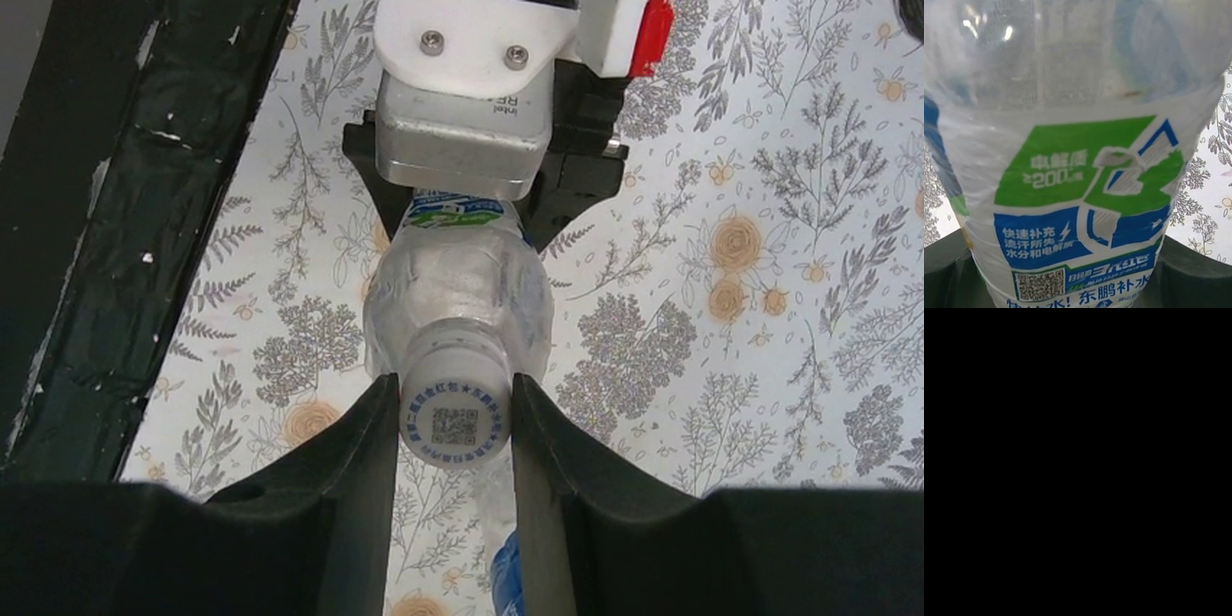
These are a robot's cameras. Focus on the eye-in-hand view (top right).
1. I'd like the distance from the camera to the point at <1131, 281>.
76 millimeters.
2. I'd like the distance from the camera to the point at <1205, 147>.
272 millimeters.
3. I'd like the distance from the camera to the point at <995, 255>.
60 millimeters.
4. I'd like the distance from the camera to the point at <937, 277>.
62 millimeters.
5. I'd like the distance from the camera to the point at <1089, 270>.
67 millimeters.
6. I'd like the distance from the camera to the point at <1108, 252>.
64 millimeters.
